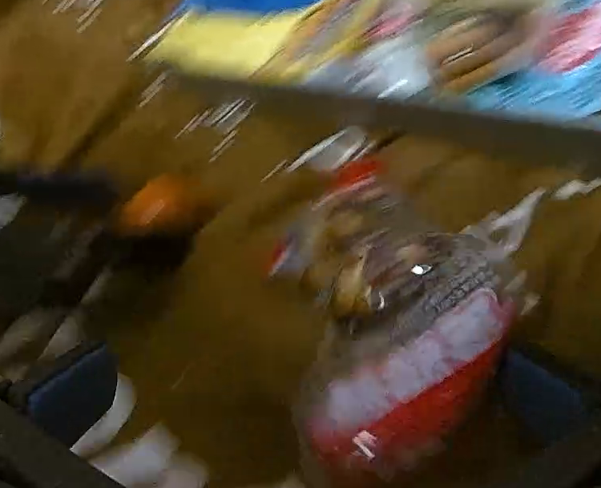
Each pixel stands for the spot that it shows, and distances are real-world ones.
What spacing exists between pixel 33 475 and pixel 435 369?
0.277 ft

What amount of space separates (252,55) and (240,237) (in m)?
0.132

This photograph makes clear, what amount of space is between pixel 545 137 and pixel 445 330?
0.275 feet

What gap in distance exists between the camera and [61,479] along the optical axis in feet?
0.209

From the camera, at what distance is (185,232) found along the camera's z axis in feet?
0.840

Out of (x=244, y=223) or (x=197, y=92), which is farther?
(x=197, y=92)

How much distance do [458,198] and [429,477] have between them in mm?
108

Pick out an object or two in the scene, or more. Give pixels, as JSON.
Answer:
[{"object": "clear-and-red cookie packet", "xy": [399, 330]}]

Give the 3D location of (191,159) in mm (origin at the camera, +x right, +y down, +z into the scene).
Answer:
(-58, -44, 313)

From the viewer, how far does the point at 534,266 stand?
0.171 metres

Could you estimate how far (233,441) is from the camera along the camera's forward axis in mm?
188

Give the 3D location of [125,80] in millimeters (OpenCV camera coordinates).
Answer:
(-119, -109, 382)

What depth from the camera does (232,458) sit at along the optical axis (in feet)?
0.599

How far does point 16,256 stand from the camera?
0.606 feet

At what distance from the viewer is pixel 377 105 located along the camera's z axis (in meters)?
0.224

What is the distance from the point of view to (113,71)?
388 mm

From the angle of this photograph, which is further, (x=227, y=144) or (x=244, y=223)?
(x=227, y=144)

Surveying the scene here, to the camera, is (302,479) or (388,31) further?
(388,31)
